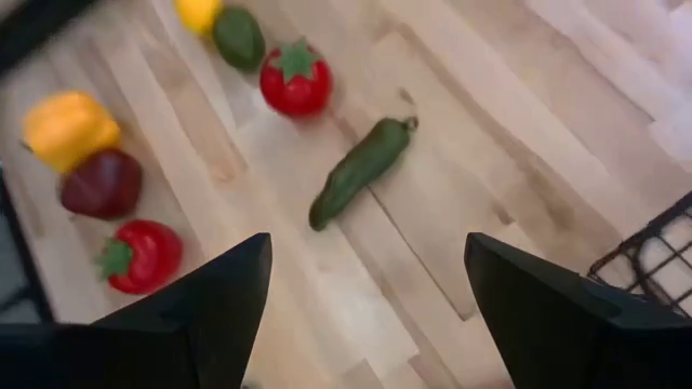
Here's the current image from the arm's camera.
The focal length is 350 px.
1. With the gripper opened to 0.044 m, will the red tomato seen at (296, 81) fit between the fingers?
No
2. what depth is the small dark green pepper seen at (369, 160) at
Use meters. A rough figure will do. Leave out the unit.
0.31
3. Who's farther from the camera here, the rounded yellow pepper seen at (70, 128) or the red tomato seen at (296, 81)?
rounded yellow pepper
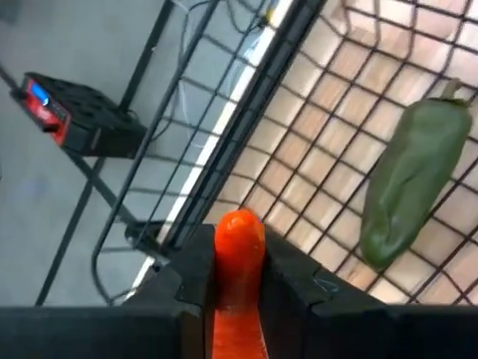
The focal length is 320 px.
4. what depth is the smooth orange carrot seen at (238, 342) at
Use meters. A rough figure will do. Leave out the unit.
0.10
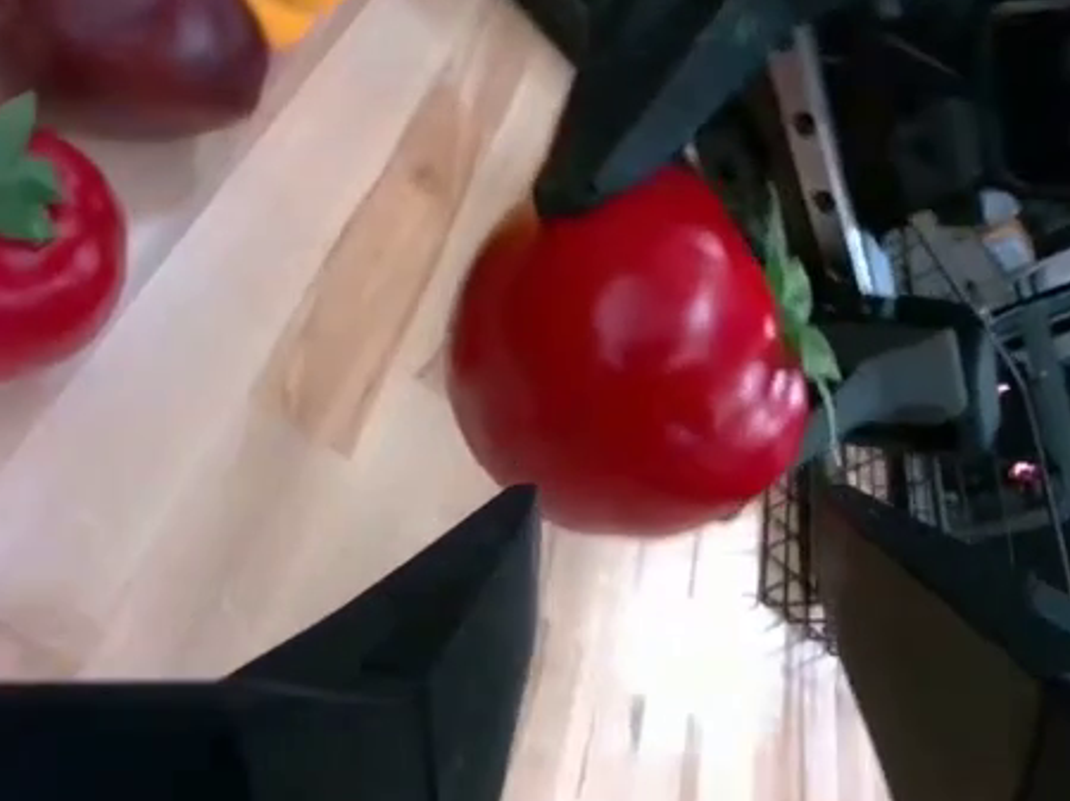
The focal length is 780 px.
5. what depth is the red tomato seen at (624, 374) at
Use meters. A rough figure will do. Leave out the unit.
0.12
